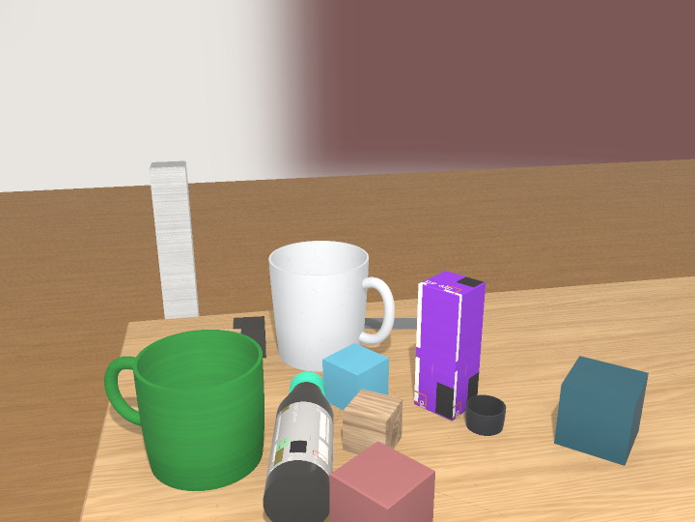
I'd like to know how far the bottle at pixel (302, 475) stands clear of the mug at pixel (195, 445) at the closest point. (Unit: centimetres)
approx. 0.8 centimeters

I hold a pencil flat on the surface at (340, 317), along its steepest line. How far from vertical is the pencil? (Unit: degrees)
approx. 3 degrees

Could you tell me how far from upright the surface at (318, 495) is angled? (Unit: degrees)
approx. 0 degrees

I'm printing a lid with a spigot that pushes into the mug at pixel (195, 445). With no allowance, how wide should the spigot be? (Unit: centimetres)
approx. 8.7 centimeters

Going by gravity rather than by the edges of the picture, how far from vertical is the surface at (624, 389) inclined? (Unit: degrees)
approx. 90 degrees

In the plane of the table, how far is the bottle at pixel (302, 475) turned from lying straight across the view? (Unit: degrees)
approx. 90 degrees

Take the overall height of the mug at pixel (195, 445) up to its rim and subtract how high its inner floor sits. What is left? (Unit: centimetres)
approx. 7.6 centimeters

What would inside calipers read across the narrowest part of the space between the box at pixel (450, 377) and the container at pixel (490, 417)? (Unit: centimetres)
approx. 0.6 centimeters

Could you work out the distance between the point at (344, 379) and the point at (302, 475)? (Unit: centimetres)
approx. 14.5 centimeters

